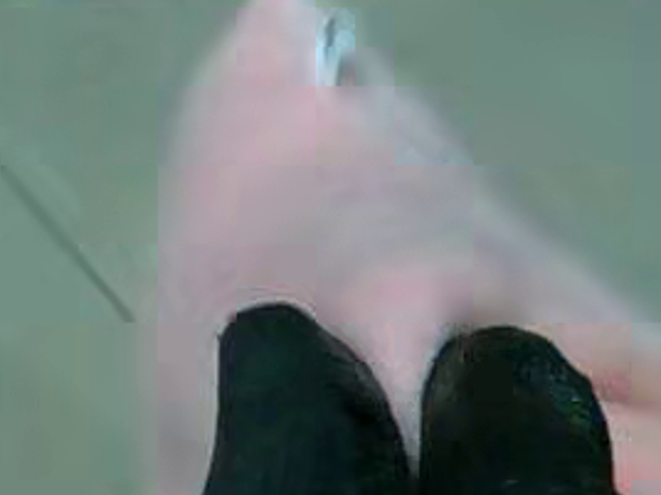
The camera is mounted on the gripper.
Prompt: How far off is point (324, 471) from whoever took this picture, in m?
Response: 0.065 m

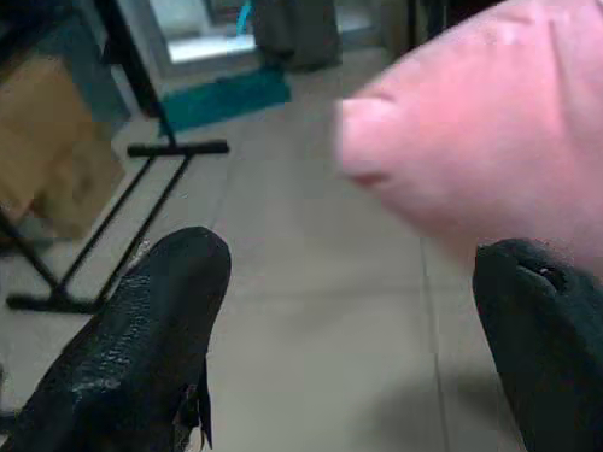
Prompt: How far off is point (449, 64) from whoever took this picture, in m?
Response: 0.263 m

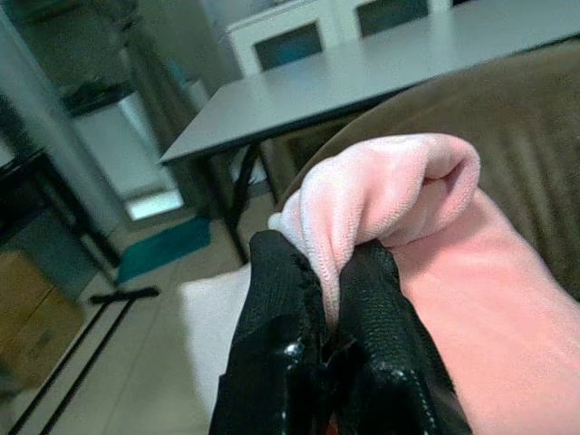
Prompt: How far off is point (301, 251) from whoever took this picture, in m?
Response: 0.077 m

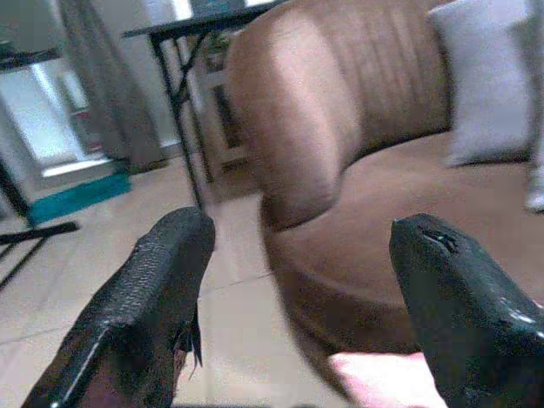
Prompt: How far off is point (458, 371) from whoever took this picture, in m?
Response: 0.069 m

